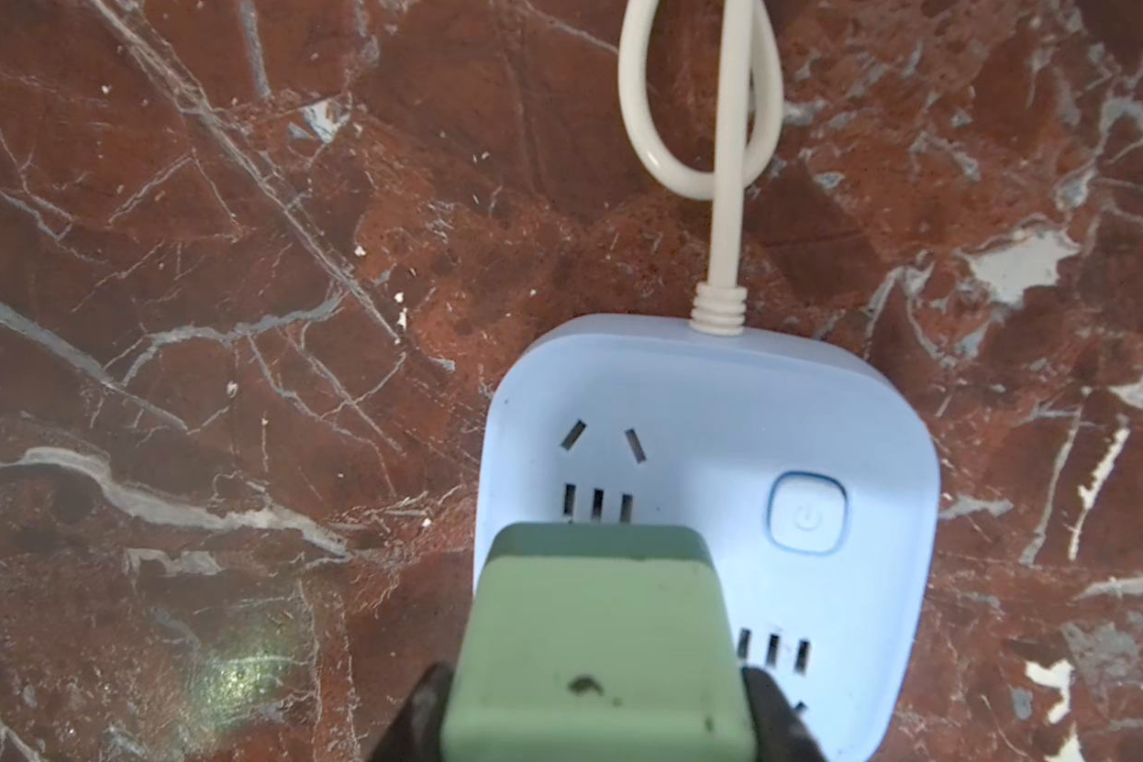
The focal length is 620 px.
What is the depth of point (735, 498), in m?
0.132
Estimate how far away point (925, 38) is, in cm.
13.6
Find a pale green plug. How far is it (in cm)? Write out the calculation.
Position in the image: (595, 735)
Edges: (448, 702), (747, 708)
Size in the image = sqrt((747 - 448)^2 + (708 - 702)^2) = 299 px
Physical size: about 3.8 cm
Depth = focal length * physical size / size in the image = 620 * 3.8 / 299 = 7.9 cm
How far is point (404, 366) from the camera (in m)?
0.173
